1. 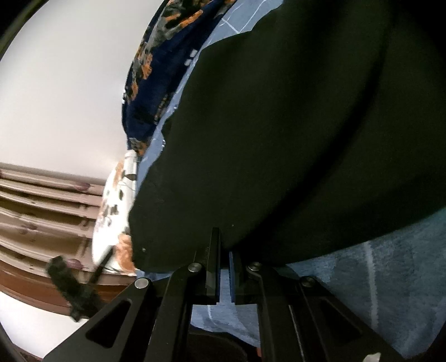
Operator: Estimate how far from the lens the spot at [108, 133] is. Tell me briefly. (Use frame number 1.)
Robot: Maybe 702 millimetres.
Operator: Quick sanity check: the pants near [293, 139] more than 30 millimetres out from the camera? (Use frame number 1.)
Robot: Yes.
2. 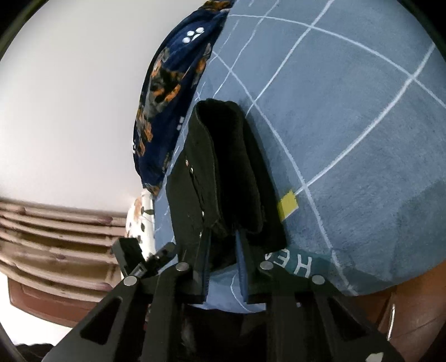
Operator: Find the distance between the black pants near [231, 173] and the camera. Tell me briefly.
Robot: 158 millimetres.
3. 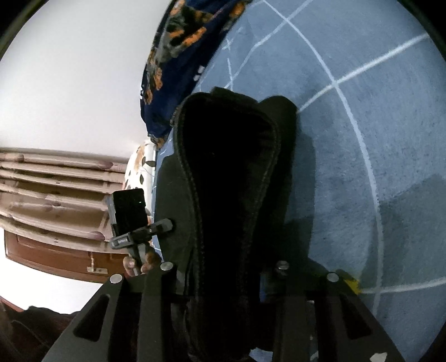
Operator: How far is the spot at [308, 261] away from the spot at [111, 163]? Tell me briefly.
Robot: 1376 millimetres or so.
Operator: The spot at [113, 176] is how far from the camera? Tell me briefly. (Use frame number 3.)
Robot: It's about 1096 millimetres away.
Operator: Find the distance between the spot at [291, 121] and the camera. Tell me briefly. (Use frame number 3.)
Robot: Around 114 millimetres.
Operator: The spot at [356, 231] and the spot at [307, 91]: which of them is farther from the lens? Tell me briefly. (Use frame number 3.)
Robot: Looks like the spot at [307, 91].
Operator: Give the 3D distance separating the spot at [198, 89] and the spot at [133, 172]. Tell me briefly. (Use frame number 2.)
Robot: Approximately 701 millimetres.
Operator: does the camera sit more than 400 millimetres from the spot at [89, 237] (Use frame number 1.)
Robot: Yes.
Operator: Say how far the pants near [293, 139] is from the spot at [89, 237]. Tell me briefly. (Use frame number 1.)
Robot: About 1186 millimetres, straight-line.
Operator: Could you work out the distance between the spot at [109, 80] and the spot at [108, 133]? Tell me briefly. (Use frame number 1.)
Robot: About 309 millimetres, straight-line.
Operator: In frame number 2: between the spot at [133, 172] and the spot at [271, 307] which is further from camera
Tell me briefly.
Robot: The spot at [133, 172] is further away.
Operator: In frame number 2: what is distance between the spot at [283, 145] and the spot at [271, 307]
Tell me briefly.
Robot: Looks like 136 millimetres.
